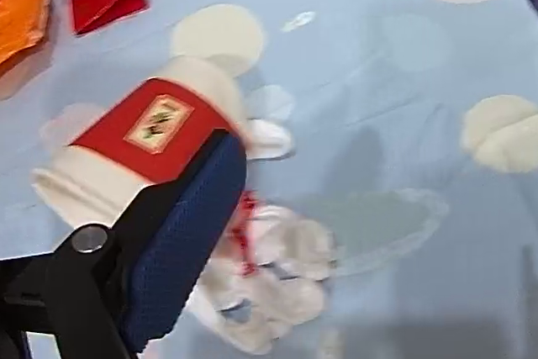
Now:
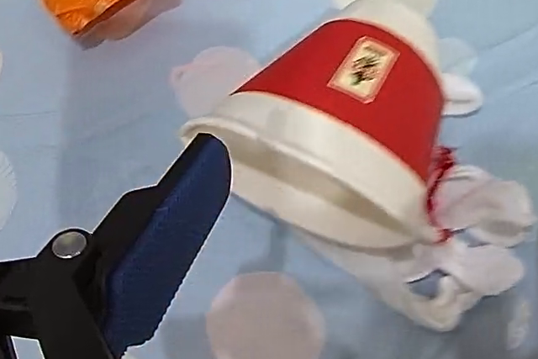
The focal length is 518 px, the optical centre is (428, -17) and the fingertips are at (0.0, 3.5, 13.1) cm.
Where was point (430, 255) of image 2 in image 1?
[242, 286]
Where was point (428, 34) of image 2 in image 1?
[229, 87]
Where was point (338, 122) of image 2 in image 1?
[131, 172]
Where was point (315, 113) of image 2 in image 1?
[114, 164]
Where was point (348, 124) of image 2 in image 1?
[139, 174]
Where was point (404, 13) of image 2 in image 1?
[207, 69]
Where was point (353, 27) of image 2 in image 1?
[158, 85]
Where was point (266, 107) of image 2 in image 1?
[80, 160]
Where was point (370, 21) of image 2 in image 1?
[173, 79]
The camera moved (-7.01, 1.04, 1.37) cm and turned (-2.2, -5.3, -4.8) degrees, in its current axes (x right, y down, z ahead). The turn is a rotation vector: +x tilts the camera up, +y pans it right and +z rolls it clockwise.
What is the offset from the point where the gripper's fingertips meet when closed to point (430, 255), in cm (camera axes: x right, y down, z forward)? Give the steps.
In image 1: (242, 286)
Lens distortion: too large to triangulate
Depth by eye ≈ 17.2 cm
Right of the camera ≈ 0.1 cm
Down from the camera ≈ 10.0 cm
From the fingertips = (right, down, depth) - fingertips = (0.1, 10.0, 17.2) - (0.0, 3.5, 13.1) = (0.1, 6.5, 4.1) cm
Between the fingers? no
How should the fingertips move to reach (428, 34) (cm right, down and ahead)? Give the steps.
In image 1: (229, 87)
Lens distortion: too large to triangulate
Depth by eye ≈ 20.5 cm
Right of the camera = (x - centre x) · depth / focal length = (428 - 428) · 20.5 / 518 = 0.0 cm
Down from the camera = (y - centre y) · depth / focal length = (34 - (-17)) · 20.5 / 518 = 2.0 cm
From the fingertips = (right, down, depth) - fingertips = (0.0, 2.0, 20.5) - (0.0, 3.5, 13.1) = (0.0, -1.5, 7.4) cm
Between the fingers? no
